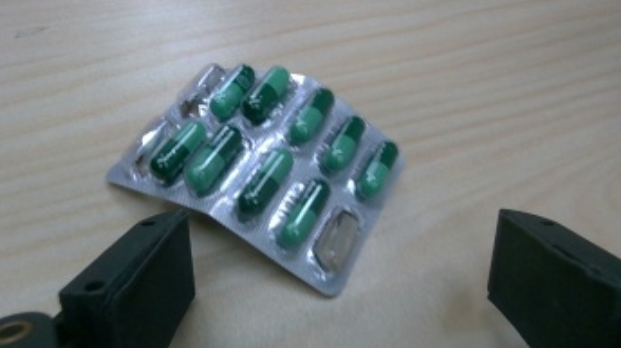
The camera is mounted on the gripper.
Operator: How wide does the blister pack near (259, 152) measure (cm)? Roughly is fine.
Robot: 7
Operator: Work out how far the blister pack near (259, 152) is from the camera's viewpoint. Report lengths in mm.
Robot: 108
